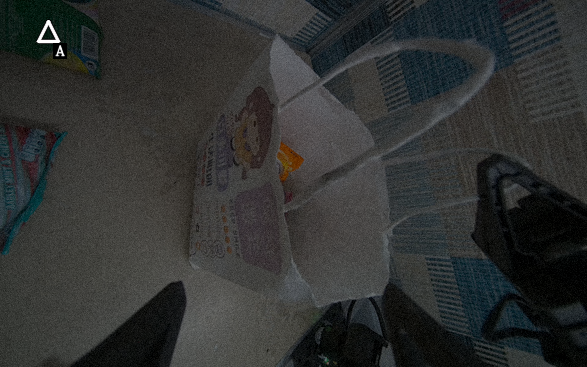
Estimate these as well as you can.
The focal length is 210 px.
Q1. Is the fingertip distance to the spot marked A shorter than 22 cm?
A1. No.

